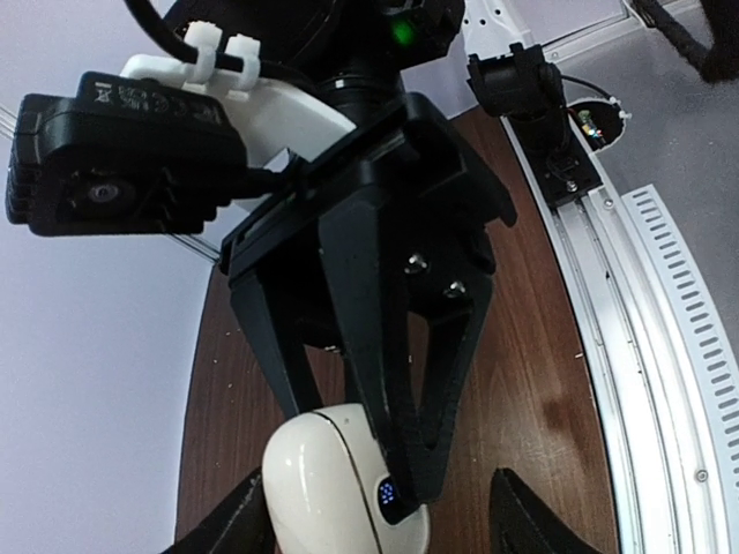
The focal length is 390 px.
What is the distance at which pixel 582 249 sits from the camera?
354mm

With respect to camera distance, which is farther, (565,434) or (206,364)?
(206,364)

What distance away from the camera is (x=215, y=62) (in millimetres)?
76

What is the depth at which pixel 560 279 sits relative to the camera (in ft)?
1.171

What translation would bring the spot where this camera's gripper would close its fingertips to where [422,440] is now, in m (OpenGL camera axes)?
(0.011, 0.012, -0.008)

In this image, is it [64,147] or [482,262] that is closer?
[64,147]

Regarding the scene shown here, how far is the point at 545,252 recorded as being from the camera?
38.0 centimetres

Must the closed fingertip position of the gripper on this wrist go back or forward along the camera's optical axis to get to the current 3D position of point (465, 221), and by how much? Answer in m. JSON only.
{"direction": "forward", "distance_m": 0.029}

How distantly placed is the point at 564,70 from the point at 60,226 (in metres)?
0.609

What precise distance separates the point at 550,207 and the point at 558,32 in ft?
1.189

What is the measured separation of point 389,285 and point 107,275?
0.805 m

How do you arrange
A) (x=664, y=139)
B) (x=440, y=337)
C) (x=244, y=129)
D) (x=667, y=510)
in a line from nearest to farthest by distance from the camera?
1. (x=244, y=129)
2. (x=440, y=337)
3. (x=667, y=510)
4. (x=664, y=139)

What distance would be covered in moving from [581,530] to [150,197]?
35.2cm

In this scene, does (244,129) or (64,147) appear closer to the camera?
(64,147)

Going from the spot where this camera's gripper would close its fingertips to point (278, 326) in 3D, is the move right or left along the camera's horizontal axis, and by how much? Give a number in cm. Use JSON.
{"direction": "left", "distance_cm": 3.2}

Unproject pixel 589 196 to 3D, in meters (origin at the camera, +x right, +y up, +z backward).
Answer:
(0.225, 0.099, -0.366)

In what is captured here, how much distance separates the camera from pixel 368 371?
91mm

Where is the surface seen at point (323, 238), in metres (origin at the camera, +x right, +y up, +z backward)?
(-0.014, 0.013, -0.100)

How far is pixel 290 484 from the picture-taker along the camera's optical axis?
78mm

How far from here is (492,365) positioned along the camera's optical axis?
366mm

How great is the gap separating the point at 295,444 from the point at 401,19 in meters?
0.185

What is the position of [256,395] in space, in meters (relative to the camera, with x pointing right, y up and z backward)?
(-0.190, -0.164, -0.568)

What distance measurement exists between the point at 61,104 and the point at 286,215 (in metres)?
0.074

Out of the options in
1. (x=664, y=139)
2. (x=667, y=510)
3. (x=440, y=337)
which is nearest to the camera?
(x=440, y=337)

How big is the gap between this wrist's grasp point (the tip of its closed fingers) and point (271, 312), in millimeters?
62

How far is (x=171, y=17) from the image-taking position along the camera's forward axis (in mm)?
109

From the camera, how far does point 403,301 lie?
95 millimetres
